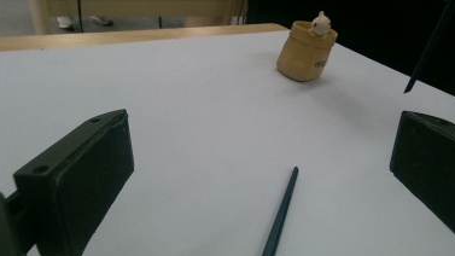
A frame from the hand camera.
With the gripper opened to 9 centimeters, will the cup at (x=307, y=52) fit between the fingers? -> yes
